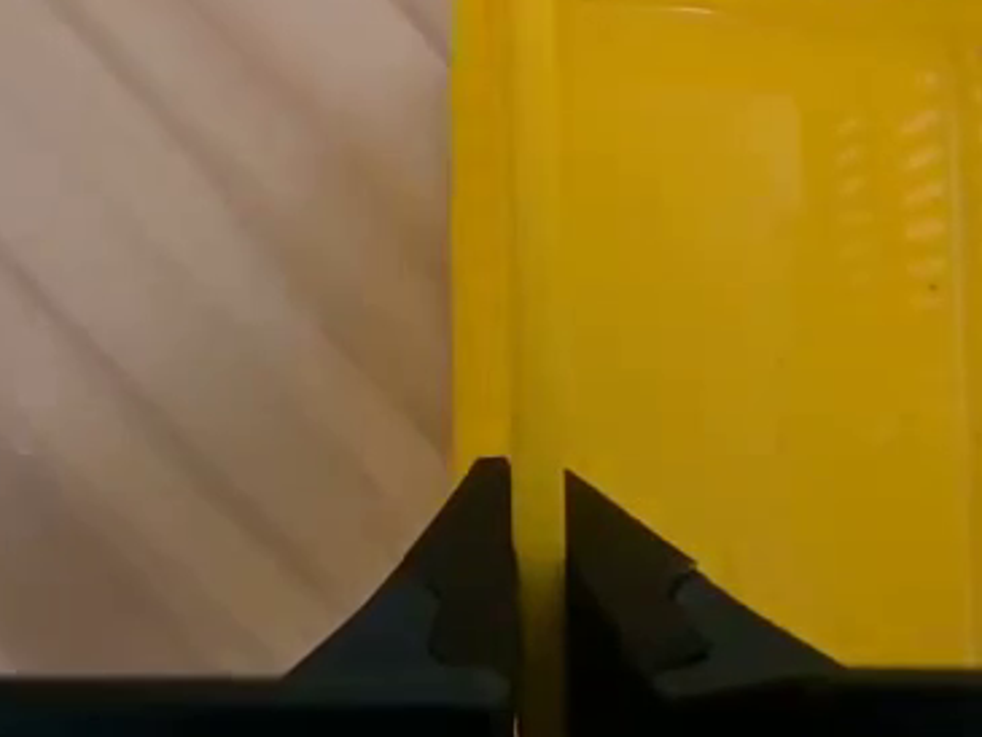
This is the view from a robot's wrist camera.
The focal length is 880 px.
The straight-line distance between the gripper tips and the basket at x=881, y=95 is 0.129 m.
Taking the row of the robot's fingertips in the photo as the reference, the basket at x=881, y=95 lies above it.
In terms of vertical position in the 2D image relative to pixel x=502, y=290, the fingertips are further down.
